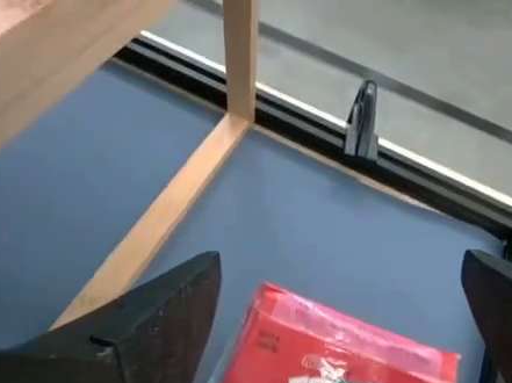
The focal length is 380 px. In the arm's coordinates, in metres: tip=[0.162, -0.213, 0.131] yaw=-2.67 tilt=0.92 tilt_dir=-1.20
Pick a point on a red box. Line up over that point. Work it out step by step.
Red box: at (334, 370)
Where the gripper would land: (300, 357)
Offset right in the image ≈ -0.002 m
Offset up in the image ≈ -0.024 m
Image right, in the arm's axes = (cos(yaw), sin(yaw)) = (cos(-2.67), sin(-2.67)) = (-0.891, -0.454)
Image up, in the arm's axes = (-sin(yaw), cos(yaw)) = (0.454, -0.891)
Move = offset right · image right + offset up · image up = -0.002 · (-0.891, -0.454) + (-0.024) · (0.454, -0.891) = (-0.009, 0.022) m
Target = tip + move = (0.162, -0.213) + (-0.009, 0.022) = (0.153, -0.191) m
Distance to move = √((-0.009)² + 0.022²) = 0.024 m
Lined up before the move (within 0.02 m)? 0.024 ≥ 0.02, so no
